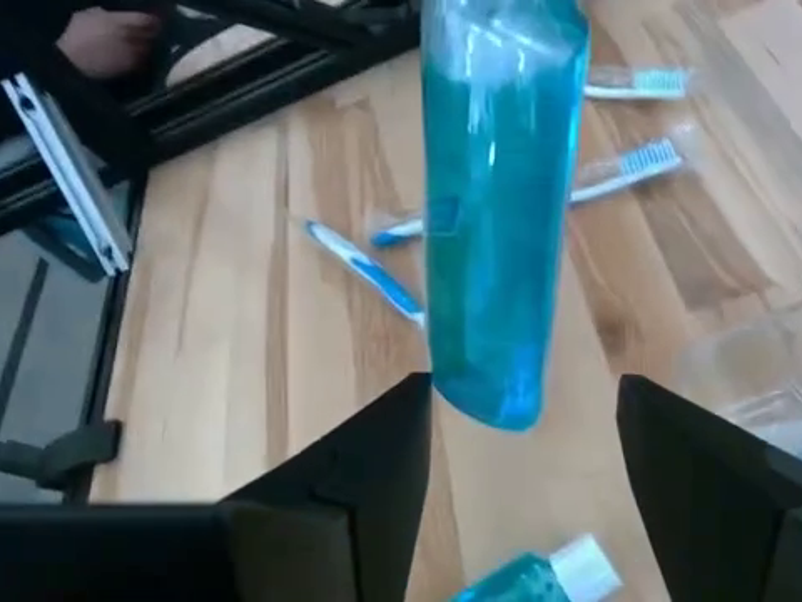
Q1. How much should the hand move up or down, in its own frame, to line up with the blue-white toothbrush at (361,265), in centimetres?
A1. Down 3.7 centimetres

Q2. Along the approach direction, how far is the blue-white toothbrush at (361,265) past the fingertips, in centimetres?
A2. 21.7 centimetres

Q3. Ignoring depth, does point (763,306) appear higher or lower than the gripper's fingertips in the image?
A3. Higher

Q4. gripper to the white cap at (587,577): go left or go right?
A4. Right

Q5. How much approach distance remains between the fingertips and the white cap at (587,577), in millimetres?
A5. 60 millimetres

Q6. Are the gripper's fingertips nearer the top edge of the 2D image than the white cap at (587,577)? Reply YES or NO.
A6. YES

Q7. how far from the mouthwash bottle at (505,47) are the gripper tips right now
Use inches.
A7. 2.5 inches

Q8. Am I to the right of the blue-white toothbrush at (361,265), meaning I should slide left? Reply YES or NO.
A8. YES

